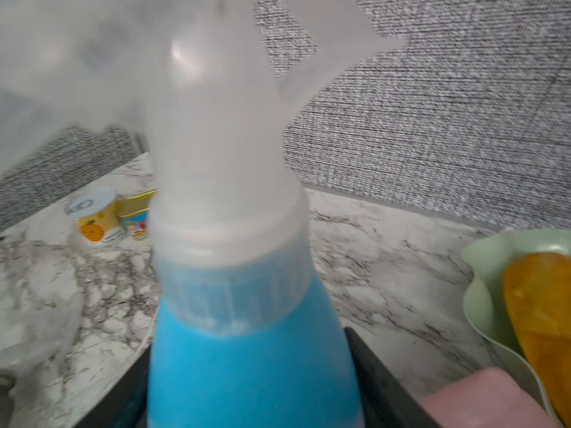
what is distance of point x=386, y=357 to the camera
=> That's 253 millimeters.
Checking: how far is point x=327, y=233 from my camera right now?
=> Close to 386 millimeters.
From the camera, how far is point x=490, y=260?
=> Close to 276 millimeters.
